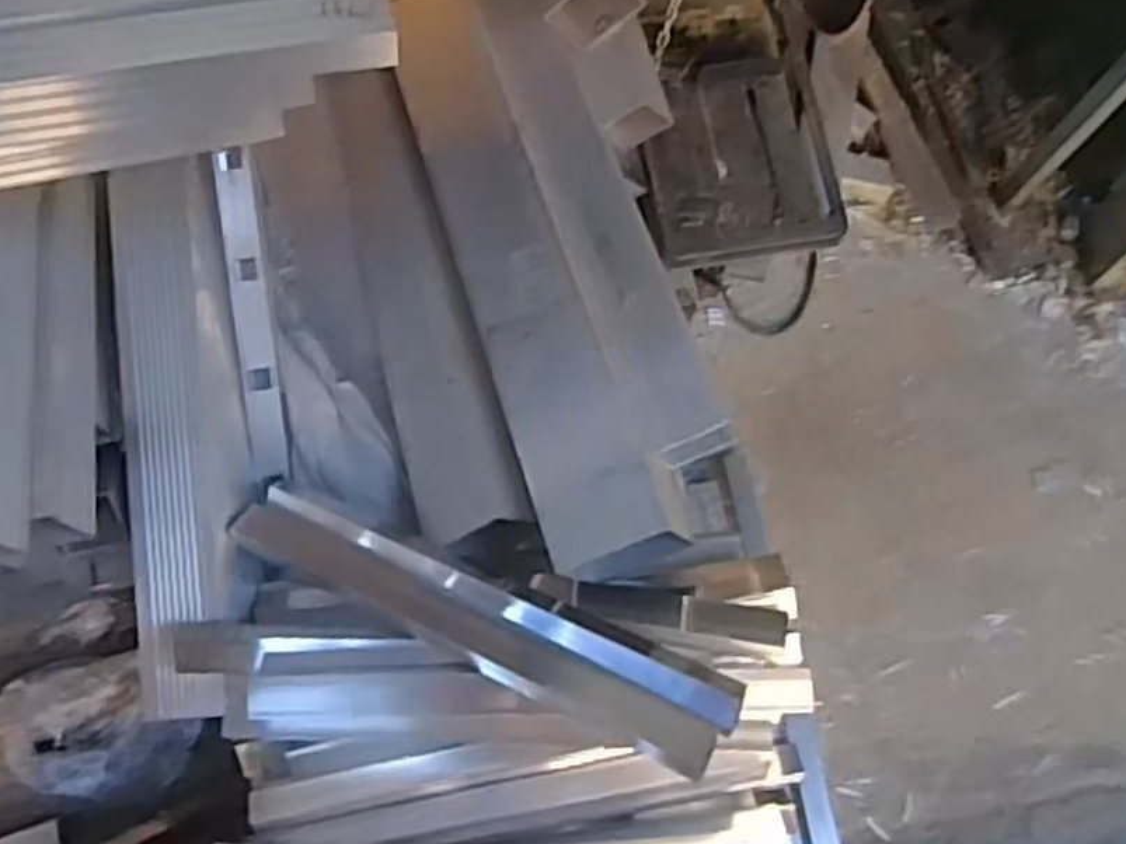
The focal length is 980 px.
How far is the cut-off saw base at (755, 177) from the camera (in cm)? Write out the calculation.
Endpoints: (741, 61), (741, 261)
Physical size ≈ 27.5 cm
Size in pixels = 261 − 61 = 200 px
Depth = focal length × physical size ÷ size in pixels = 980 × 27.5 ÷ 200 = 134.8 cm
